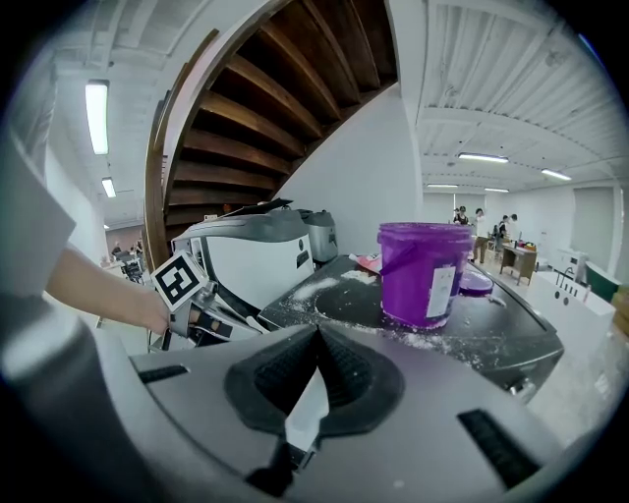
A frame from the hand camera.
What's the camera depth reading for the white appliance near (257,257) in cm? 49.1 centimeters
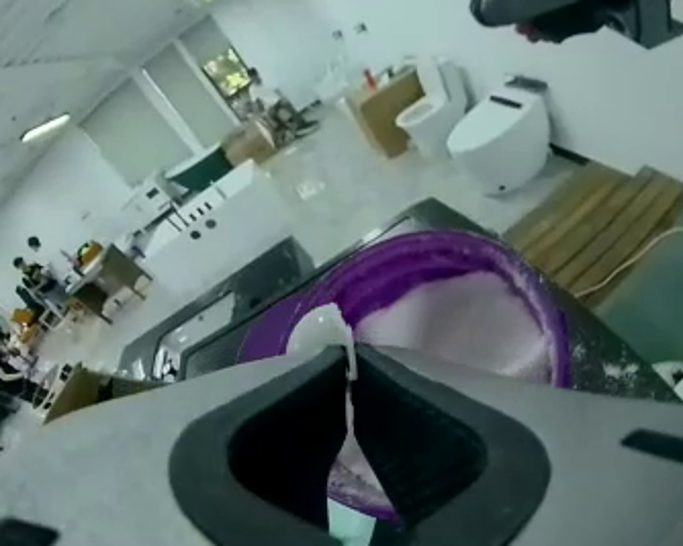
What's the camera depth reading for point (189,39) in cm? 370.8 centimeters
